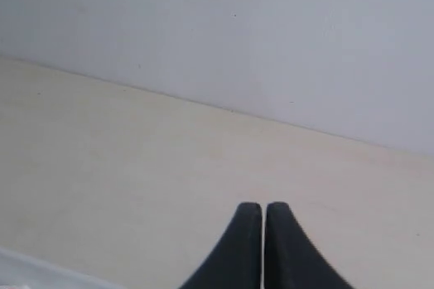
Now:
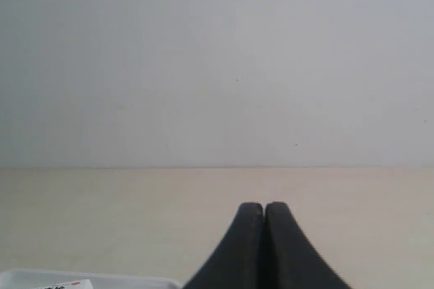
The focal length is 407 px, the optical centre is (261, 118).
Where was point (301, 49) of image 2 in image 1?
[322, 4]
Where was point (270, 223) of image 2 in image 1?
on the gripper
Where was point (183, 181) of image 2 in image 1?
[153, 120]
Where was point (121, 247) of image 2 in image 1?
[72, 216]
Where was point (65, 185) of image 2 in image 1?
[14, 95]
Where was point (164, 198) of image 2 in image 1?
[129, 144]
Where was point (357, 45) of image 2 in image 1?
[394, 17]
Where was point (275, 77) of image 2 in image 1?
[280, 28]
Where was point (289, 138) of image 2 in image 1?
[282, 97]
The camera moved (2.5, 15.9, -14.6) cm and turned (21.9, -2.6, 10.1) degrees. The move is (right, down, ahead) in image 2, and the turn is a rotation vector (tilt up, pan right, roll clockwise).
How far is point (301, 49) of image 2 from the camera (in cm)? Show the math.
In image 1: (322, 4)
Lens distortion: small
Without the rotation = (322, 4) rotated by (-21.9, 2.6, -10.1) degrees = (332, 151)
Parallax in y = 151 − 49 = 102 px
Pixels from centre = 151 − 118 = 33 px
Depth = (focal length × move down − pixels from centre × move ahead) ÷ parallax = (407 × 15.9 − 33 × (-14.6)) ÷ 102 = (6471.3 − (-481.8)) ÷ 102 = 6953.1 ÷ 102 = 68.2 cm
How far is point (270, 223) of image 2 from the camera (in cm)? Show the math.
In image 1: it moves with the camera, so can't triangulate
Estimated depth ≈ 10.1 cm
